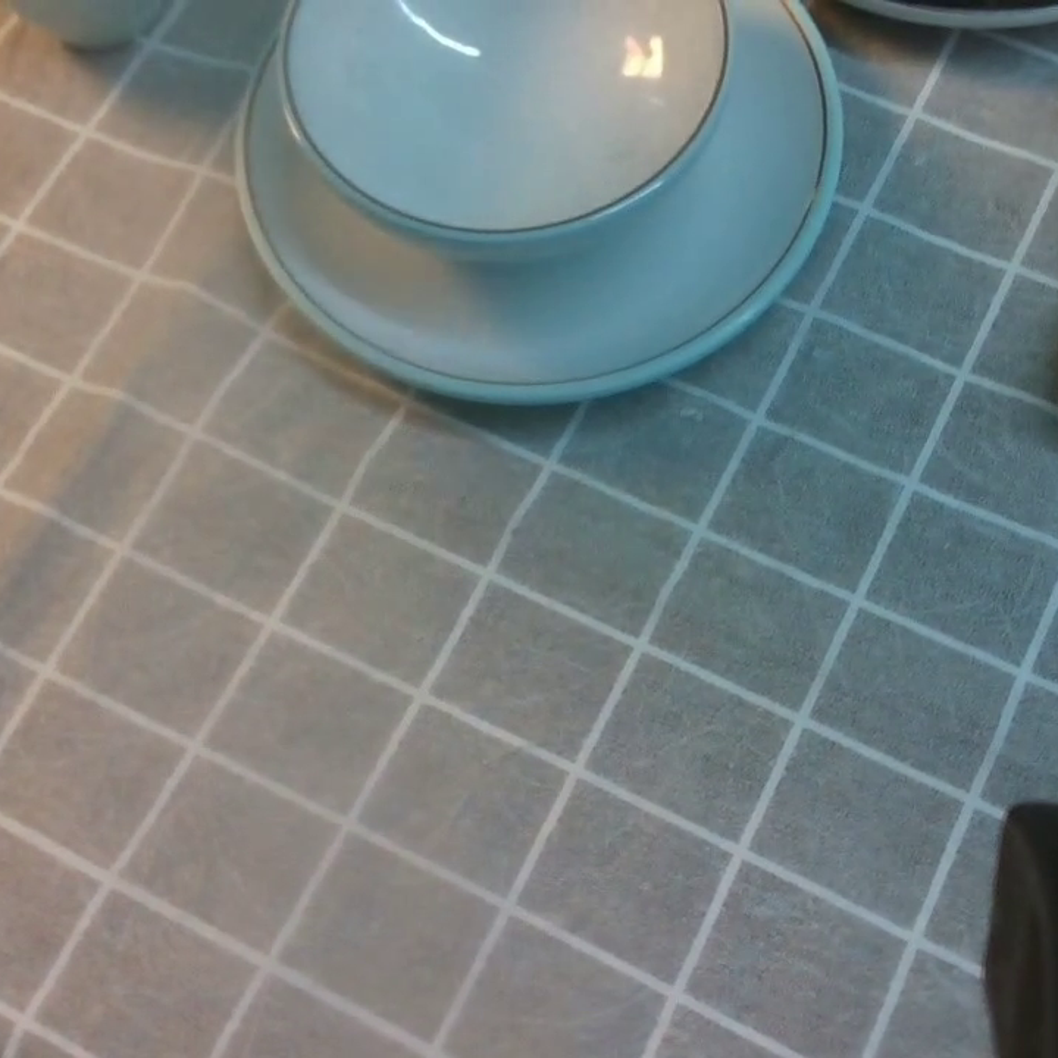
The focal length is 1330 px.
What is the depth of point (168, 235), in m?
0.418
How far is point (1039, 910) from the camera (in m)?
0.094
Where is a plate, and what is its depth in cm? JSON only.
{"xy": [556, 328], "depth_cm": 39.0}
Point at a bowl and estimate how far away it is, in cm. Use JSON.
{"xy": [497, 119], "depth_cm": 37.2}
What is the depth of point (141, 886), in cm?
35.0
